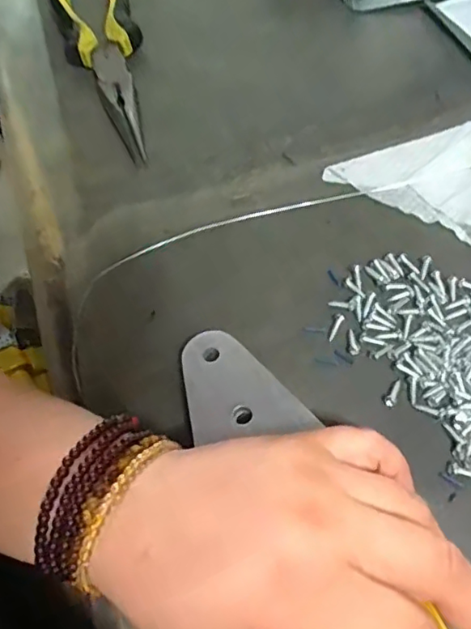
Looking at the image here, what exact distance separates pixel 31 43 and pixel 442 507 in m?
0.41

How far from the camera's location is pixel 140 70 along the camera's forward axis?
0.39 m

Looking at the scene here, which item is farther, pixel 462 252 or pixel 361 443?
pixel 462 252

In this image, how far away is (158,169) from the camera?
359 mm

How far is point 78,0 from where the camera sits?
0.47 metres

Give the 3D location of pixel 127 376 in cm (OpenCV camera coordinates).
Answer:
(-5.5, 3.2, 29.0)

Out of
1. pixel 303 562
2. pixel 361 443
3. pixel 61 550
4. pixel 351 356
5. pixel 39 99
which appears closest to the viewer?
pixel 303 562

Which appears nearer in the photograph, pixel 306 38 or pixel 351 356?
pixel 351 356

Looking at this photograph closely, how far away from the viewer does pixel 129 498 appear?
0.20m

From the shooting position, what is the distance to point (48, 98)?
1.251 feet

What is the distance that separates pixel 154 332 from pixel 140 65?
0.20 metres

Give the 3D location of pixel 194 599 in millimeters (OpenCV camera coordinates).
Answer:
(-12, 87, 171)

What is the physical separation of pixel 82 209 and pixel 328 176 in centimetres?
14.5

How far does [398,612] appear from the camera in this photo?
0.17 meters

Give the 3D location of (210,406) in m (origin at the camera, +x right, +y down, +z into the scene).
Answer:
(-0.012, 0.043, 0.264)

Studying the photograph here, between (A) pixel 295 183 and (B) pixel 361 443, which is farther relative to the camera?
(A) pixel 295 183

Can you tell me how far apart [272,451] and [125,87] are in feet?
0.90

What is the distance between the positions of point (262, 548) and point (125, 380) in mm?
141

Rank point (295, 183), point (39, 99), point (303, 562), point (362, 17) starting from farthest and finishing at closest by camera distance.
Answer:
point (362, 17) > point (39, 99) > point (295, 183) > point (303, 562)

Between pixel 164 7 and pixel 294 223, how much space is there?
226 millimetres

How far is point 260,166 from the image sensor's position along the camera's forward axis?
14.12 inches

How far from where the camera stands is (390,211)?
33.1 centimetres

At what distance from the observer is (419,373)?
27.8 cm
